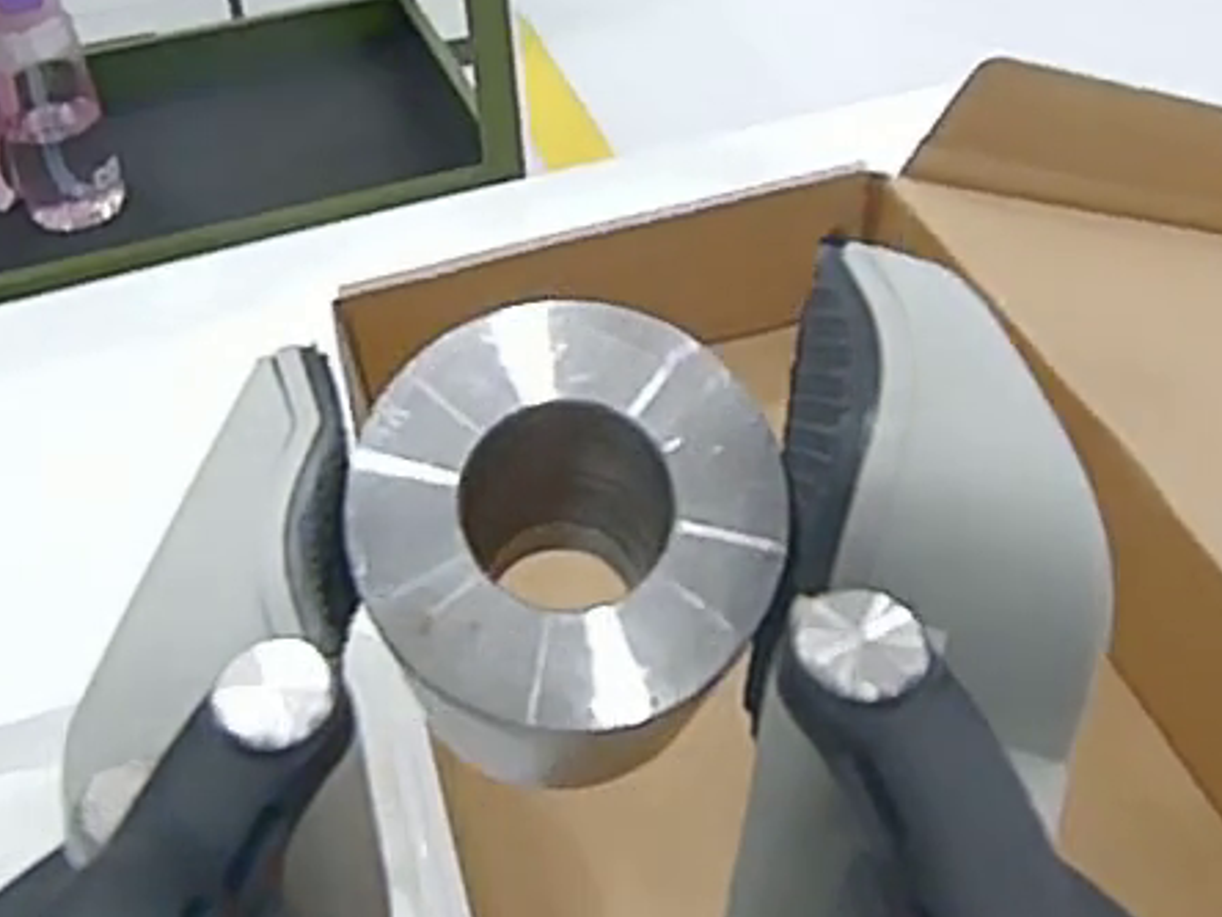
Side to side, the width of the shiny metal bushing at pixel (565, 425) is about 38mm.
